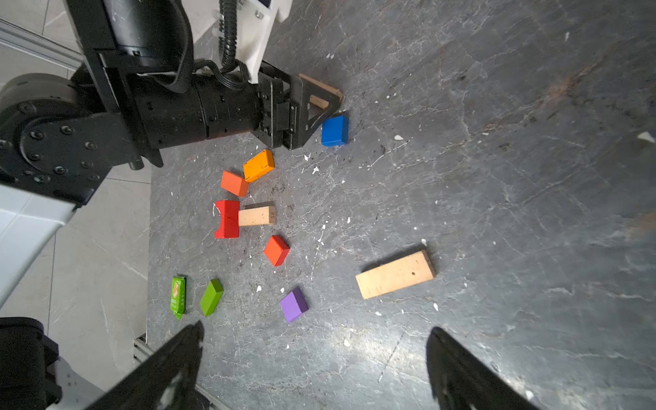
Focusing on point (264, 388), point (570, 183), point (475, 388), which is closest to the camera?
point (475, 388)

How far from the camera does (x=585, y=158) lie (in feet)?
0.54

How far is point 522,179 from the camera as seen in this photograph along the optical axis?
18.5 cm

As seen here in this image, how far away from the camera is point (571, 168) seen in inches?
6.67

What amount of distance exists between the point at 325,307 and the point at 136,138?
0.831ft

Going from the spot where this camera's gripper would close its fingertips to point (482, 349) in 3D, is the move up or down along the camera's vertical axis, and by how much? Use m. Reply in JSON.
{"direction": "down", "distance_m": 0.063}

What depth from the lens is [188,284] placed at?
50.4 centimetres

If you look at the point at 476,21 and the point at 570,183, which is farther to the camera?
the point at 476,21

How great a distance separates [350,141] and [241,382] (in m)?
0.40

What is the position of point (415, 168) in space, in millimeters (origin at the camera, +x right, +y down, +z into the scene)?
(103, -36, 234)

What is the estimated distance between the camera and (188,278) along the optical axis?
50.6 centimetres

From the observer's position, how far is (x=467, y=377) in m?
0.07

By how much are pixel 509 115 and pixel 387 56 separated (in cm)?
13.6

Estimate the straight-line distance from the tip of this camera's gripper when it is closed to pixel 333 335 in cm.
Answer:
21.2

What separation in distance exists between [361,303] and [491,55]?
25.7 cm

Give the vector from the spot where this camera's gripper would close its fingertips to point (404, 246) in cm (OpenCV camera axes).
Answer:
(9.4, -1.1, 14.2)

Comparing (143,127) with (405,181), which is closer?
(143,127)

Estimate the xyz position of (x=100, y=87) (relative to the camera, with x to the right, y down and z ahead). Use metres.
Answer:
(-0.145, -0.076, 0.156)

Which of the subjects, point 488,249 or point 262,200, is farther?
point 262,200

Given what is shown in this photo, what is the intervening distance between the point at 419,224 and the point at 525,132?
0.11 m

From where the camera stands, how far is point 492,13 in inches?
7.99

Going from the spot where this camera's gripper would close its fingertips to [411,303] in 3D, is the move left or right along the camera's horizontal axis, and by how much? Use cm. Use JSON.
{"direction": "right", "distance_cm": 9.9}

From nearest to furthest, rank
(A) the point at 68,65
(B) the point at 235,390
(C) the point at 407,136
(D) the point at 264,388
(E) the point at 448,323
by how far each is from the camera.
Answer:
1. (E) the point at 448,323
2. (C) the point at 407,136
3. (D) the point at 264,388
4. (B) the point at 235,390
5. (A) the point at 68,65

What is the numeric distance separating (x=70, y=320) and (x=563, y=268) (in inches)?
36.99

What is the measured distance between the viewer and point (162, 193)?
2.041ft

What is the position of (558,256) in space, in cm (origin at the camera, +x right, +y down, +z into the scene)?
(18.2, 3.5, 17.1)

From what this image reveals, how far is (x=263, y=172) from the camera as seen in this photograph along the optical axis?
1.192 feet
